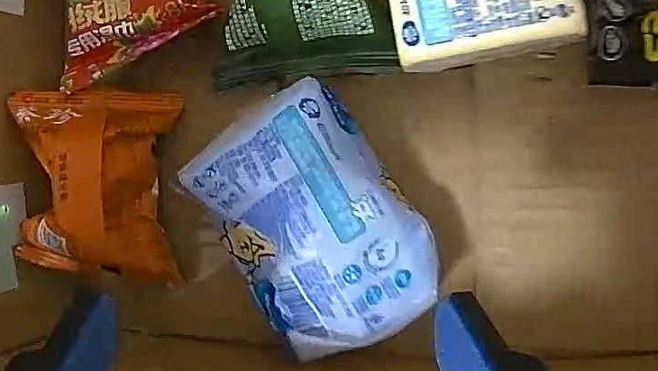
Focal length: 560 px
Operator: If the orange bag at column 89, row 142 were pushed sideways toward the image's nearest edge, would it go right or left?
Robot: left
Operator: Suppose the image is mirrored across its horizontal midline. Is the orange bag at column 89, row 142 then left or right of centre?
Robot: left
